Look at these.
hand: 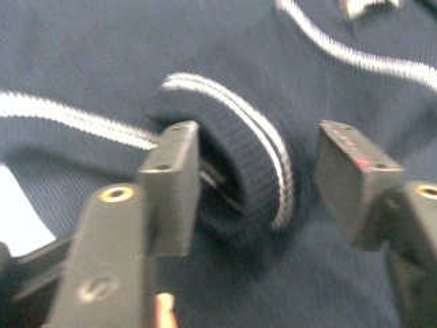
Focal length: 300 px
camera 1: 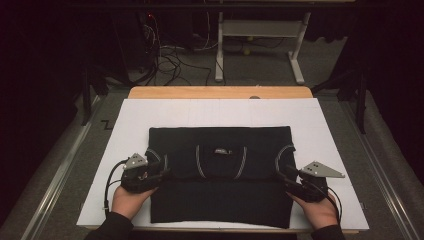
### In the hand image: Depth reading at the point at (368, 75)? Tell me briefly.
About 16.9 cm from the camera.

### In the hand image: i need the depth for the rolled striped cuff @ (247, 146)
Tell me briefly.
About 10.6 cm from the camera.

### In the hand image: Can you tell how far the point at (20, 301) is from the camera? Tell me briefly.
Estimated at 6.6 cm.

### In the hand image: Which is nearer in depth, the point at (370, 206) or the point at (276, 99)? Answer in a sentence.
It's the point at (370, 206).

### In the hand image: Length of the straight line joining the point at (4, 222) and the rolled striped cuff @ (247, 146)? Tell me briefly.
Approximately 9.7 cm.

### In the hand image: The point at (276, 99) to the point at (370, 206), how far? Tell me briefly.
Roughly 6.7 cm.

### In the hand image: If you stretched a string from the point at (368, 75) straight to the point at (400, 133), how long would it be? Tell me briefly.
Estimated: 4.0 cm.

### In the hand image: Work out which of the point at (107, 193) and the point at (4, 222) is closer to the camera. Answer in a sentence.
The point at (107, 193) is closer to the camera.

